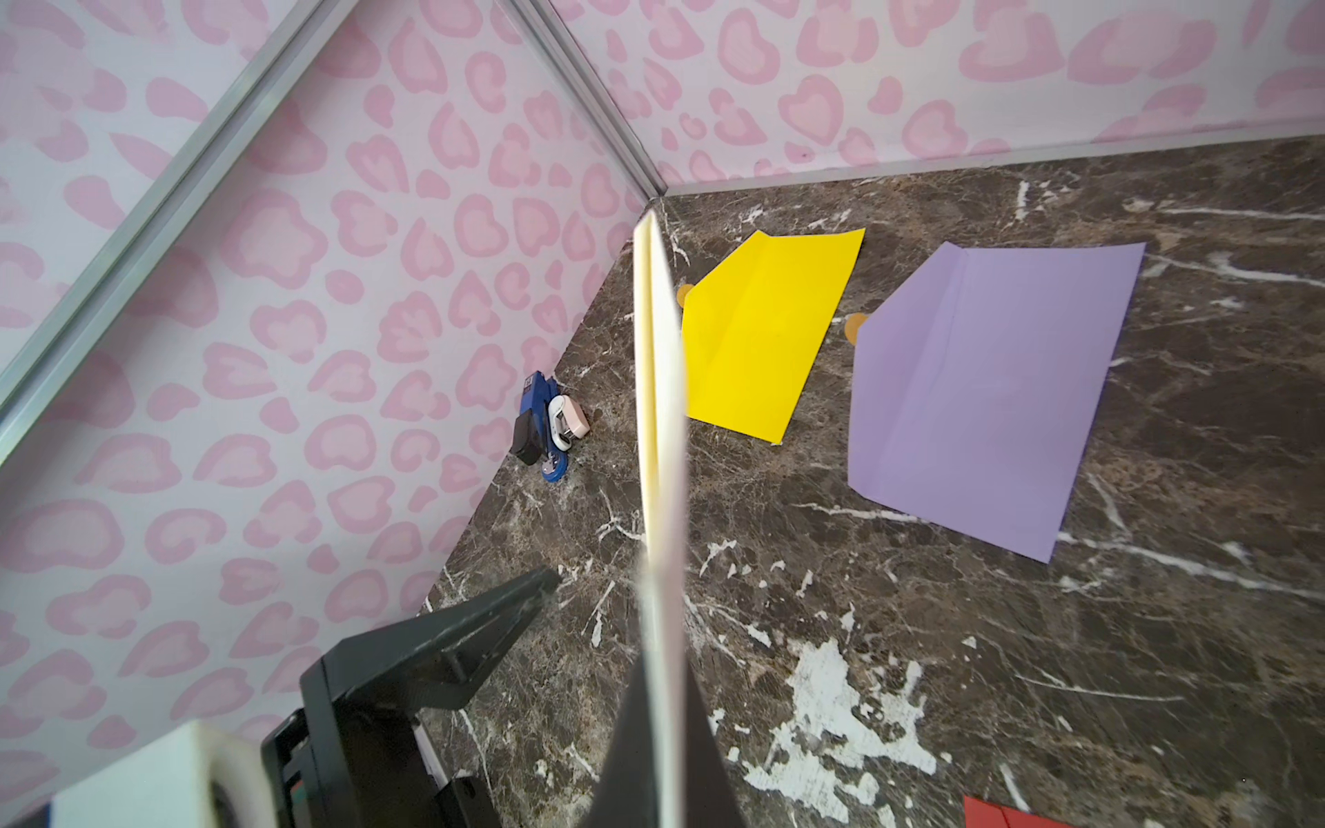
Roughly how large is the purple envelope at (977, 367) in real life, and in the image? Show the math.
True size ≈ 21.7 cm
Opposite edges: (931, 521), (1014, 249)
Size in the image = sqrt((1014 - 931)^2 + (521 - 249)^2) = 284 px
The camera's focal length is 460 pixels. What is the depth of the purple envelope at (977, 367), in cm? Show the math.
Depth = focal length * true size / size in the image = 460 * 21.7 / 284 = 35.1 cm
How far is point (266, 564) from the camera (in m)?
0.530
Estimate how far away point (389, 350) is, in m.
0.564
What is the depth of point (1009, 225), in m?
0.382
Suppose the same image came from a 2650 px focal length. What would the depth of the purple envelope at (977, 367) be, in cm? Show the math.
Depth = focal length * true size / size in the image = 2650 * 21.7 / 284 = 202.5 cm
